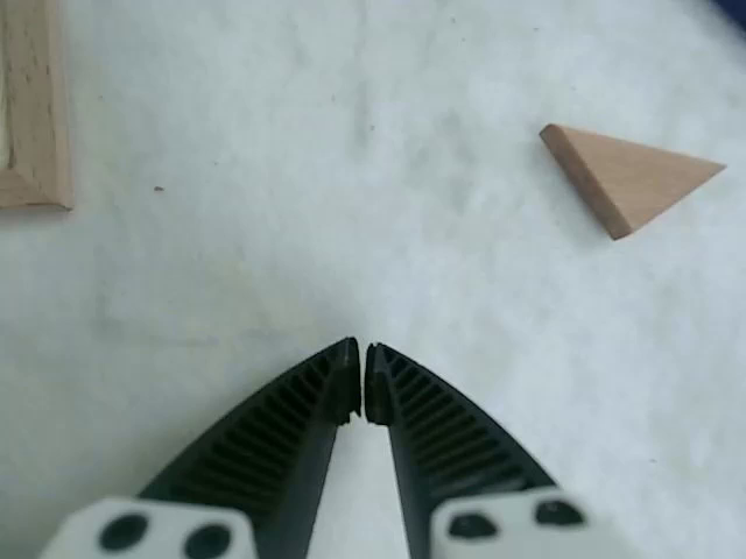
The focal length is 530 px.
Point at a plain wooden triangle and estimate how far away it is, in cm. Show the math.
Location: (628, 175)
Endpoints: (612, 236), (634, 142)
Size in the image = √((634 - 612)² + (236 - 142)²) = 97 px
Actual size ≈ 2.8 cm
Distance from the camera = focal length × actual size / size in the image = 530 × 2.8 / 97 = 15.3 cm
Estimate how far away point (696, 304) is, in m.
0.156
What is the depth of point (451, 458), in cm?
9.1
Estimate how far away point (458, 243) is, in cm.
15.1
